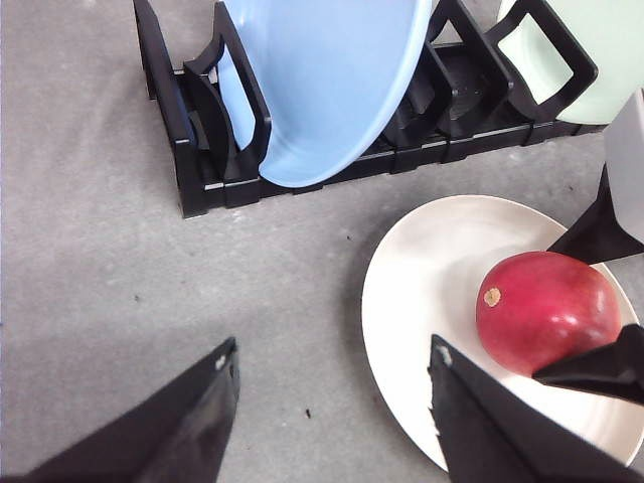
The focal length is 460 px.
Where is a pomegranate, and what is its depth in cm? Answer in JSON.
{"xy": [546, 307], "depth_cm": 25.2}
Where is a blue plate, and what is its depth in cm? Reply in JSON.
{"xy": [334, 62], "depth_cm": 28.5}
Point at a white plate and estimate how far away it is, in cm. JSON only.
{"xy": [430, 266], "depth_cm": 33.2}
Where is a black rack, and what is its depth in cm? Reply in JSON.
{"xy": [468, 105], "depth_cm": 41.5}
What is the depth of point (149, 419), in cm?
8.4
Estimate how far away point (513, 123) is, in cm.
40.2
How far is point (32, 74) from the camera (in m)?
0.344
